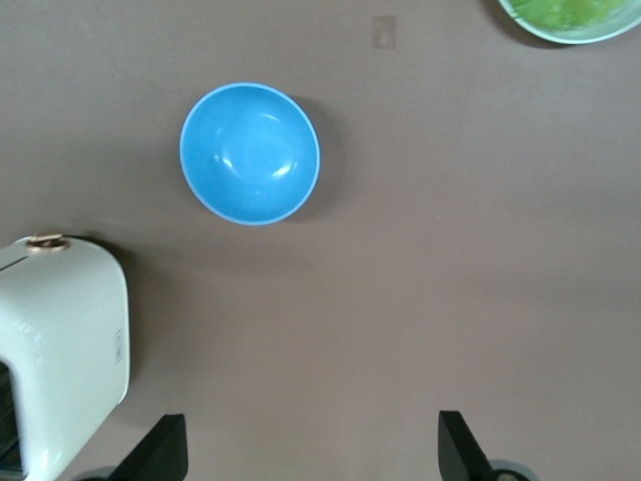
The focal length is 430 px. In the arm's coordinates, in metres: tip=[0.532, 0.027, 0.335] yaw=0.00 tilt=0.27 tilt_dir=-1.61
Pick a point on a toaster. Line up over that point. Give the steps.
Toaster: at (53, 366)
Spot straight below the gripper: (334, 209)
Offset right in the picture ≈ -0.250 m
Offset up in the picture ≈ -0.101 m
Picture right, in the arm's axes = (cos(yaw), sin(yaw)) = (cos(0.00), sin(0.00)) = (1.000, 0.000)
Picture up, in the arm's axes = (-sin(yaw), cos(yaw)) = (0.000, 1.000)
Move = offset right × picture right + offset up × picture up = -0.250 × (1.000, 0.000) + (-0.101) × (0.000, 1.000) = (-0.250, -0.101) m
Goal = tip + move = (0.532, 0.027) + (-0.250, -0.101) = (0.282, -0.074) m
Distance to move = √((-0.250)² + (-0.101)²) = 0.270 m
Lined up already (within 0.02 m)? 0.270 ≥ 0.02, so no
